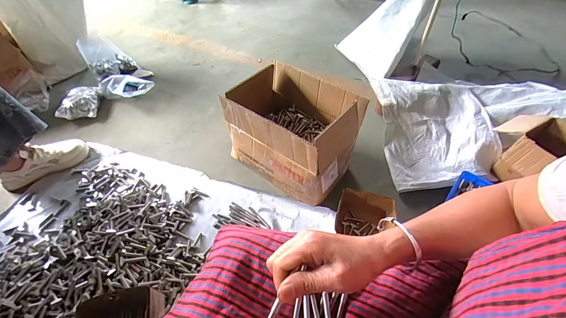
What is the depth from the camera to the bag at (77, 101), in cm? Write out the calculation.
Opposite edges: (56, 110), (98, 110)
Physical size across the line of sight ≈ 17.4 cm
Apparent size = 98 − 56 = 42 px
Focal length ≈ 270 px
Distance from the camera = focal length × physical size ÷ apparent size = 270 × 17.4 ÷ 42 = 111.9 cm
